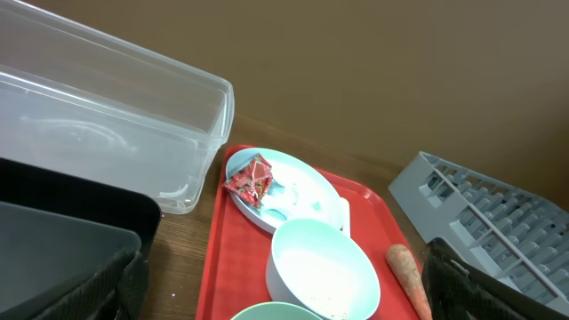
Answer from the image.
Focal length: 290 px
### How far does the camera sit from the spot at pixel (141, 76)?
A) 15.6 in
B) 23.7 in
A) 15.6 in

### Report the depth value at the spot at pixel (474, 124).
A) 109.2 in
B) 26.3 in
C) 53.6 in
B) 26.3 in

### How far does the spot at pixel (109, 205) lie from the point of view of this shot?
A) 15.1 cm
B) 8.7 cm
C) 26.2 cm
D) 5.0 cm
C) 26.2 cm

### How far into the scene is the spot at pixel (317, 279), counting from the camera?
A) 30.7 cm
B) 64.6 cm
A) 30.7 cm

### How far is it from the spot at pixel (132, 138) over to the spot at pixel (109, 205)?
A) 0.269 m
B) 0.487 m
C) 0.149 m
C) 0.149 m

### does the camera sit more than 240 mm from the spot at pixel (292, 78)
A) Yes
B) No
A) Yes

